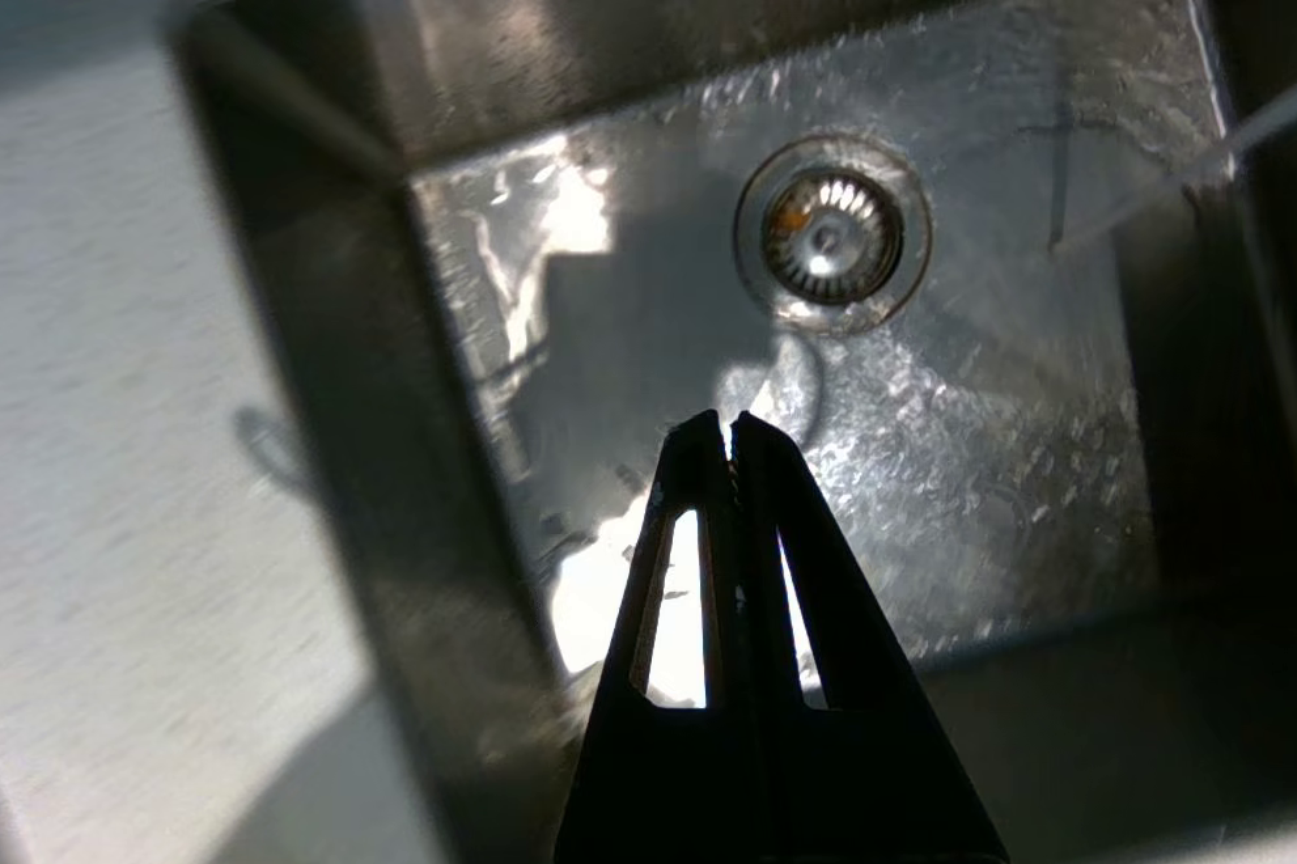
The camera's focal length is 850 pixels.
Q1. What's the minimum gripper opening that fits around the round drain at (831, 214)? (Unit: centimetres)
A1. approx. 12.1 cm

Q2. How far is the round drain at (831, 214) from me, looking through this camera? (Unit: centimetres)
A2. approx. 52.7 cm

